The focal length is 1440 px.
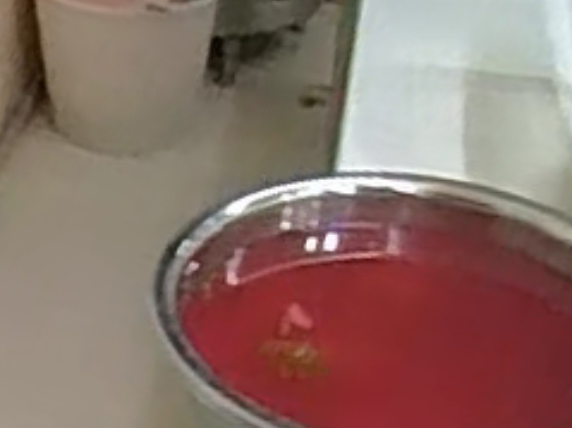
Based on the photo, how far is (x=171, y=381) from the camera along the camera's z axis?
1.86 m

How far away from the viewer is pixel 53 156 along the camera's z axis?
2709 mm

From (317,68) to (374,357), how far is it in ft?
6.99

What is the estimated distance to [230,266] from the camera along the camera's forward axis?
83.7 cm

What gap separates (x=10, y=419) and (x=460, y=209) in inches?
46.85

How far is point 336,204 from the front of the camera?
872mm

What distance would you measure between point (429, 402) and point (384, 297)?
7.0 cm

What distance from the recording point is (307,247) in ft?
2.90

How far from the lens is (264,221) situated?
84.2 cm

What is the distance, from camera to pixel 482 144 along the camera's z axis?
4.537 ft

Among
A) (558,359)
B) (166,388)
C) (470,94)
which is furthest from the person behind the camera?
(166,388)

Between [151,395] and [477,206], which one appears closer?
[477,206]

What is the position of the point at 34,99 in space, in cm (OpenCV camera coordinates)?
(-50.5, -23.1, 289.9)

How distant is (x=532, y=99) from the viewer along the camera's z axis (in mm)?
1364

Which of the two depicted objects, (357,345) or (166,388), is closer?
(357,345)

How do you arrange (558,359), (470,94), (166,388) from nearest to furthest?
(558,359) < (470,94) < (166,388)

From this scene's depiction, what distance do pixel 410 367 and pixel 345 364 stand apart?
1.61 inches

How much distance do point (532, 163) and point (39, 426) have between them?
875mm

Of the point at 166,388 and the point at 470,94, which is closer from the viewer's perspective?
the point at 470,94

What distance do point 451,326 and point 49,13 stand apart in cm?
199.6

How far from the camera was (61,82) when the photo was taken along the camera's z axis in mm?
2861

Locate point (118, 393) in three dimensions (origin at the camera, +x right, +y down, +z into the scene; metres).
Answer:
(-0.225, 0.241, 1.923)

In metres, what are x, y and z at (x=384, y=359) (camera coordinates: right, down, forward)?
(0.060, 0.089, 0.881)
